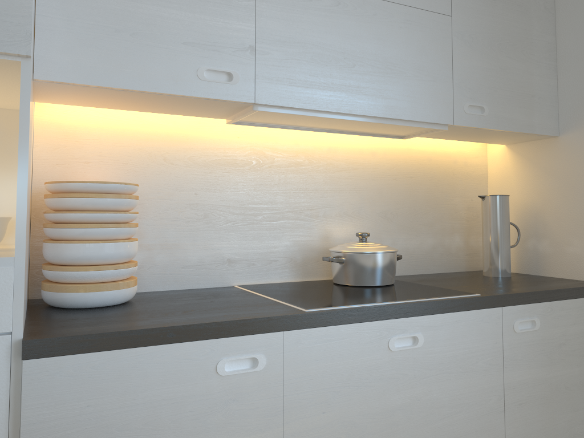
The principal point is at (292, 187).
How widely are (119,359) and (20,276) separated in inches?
11.0

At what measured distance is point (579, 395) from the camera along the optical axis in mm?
1820

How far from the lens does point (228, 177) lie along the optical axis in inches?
74.4

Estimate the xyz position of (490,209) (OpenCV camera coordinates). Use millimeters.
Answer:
(861, 95, 2194)

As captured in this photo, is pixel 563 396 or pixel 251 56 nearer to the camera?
pixel 251 56

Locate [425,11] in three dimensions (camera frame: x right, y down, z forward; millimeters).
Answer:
(492, -645, 1856)

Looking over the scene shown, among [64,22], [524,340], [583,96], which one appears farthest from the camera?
[583,96]

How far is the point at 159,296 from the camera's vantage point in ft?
5.37

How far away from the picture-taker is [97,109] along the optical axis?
5.56ft

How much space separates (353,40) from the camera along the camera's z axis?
1.70m

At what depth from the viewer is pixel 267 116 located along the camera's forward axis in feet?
5.51

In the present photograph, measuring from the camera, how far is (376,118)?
1.76 meters

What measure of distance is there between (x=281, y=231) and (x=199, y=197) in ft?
1.16

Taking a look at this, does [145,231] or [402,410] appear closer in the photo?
[402,410]

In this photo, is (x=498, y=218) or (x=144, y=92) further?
(x=498, y=218)

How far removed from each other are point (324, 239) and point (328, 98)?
2.13 feet

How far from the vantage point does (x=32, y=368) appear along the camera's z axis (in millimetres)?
1051

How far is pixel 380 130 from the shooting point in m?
1.95

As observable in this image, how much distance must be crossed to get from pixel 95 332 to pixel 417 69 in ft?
4.46

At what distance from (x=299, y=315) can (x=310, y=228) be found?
72 cm

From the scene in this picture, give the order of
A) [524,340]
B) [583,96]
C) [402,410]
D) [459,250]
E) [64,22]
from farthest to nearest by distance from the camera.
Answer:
1. [459,250]
2. [583,96]
3. [524,340]
4. [402,410]
5. [64,22]

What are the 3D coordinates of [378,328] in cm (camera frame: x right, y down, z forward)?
(25, 41, 144)

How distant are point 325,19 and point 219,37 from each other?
1.25 ft
